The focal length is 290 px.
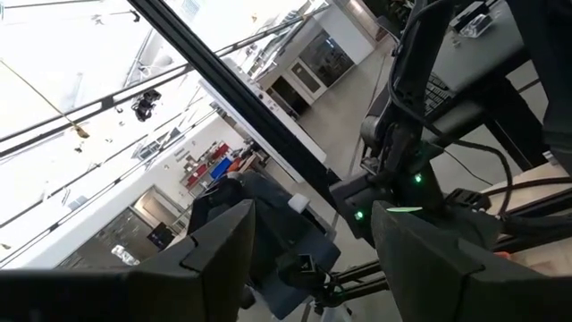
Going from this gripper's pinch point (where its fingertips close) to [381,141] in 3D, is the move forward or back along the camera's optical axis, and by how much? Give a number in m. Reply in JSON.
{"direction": "forward", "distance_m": 0.243}

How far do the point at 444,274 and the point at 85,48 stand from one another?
12.500ft

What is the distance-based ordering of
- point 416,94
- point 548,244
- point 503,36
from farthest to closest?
point 503,36 → point 548,244 → point 416,94

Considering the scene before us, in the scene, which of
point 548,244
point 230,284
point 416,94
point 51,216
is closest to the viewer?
point 230,284

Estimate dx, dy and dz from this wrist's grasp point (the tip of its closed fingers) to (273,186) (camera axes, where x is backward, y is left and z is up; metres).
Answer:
(-1.815, 0.095, -0.140)

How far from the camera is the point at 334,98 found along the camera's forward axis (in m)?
4.960

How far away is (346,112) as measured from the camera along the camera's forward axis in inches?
188.01

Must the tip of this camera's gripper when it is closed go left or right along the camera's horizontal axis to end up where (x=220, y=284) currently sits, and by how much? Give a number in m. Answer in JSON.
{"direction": "left", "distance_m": 0.026}

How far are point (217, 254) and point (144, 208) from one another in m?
5.276

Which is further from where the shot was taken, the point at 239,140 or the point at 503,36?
the point at 239,140

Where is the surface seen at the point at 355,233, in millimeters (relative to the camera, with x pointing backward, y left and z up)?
(-373, -89, -91)

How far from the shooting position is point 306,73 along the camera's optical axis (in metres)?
4.979

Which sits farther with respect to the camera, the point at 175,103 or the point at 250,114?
the point at 175,103

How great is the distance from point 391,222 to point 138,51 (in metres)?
4.415

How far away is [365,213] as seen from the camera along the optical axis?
1.199ft

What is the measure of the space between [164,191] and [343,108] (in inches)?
131.48

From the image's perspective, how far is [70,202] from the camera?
4.367 metres

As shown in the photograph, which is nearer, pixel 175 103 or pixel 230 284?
pixel 230 284

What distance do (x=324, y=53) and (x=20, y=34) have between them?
12.918 feet

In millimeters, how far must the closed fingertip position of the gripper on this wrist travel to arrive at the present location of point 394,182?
289

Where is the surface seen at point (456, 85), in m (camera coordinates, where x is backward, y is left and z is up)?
(-0.788, -0.466, 0.210)

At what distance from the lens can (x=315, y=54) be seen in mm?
4957

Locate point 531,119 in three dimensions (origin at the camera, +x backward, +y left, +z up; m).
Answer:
(-0.751, -0.641, 0.112)

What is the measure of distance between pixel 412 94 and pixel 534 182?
1.280ft

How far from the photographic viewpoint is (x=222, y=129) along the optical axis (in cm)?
523.2

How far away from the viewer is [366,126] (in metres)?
0.373

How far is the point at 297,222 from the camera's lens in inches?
72.67
